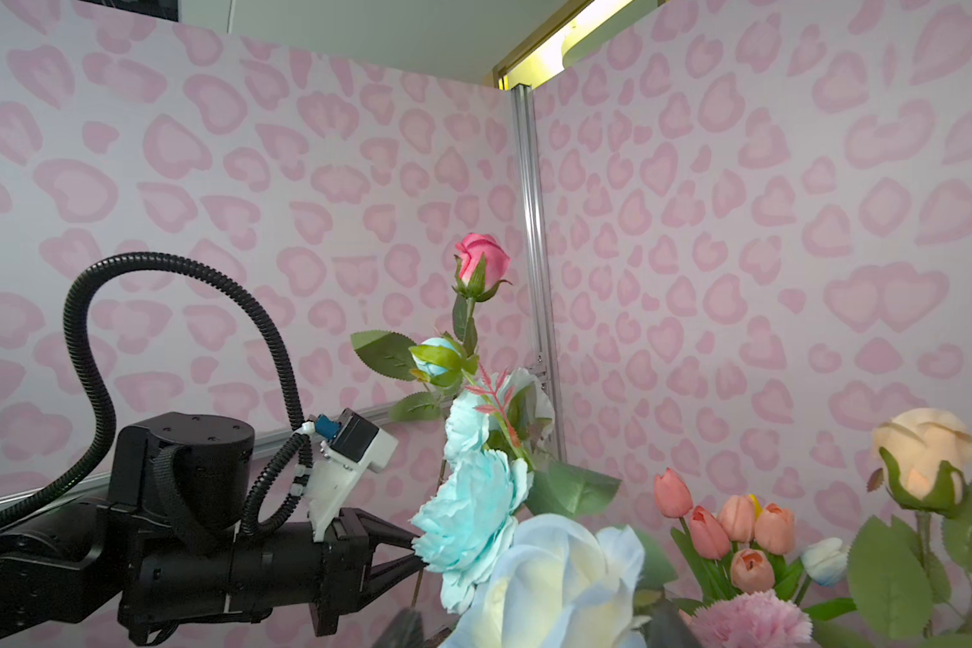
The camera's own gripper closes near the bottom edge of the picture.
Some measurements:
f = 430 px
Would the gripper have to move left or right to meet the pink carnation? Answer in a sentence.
Relative to my fingers, the pink carnation is on my right.
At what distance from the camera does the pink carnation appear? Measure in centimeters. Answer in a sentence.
Seen from the camera, the pink carnation lies at a depth of 25.7 cm.
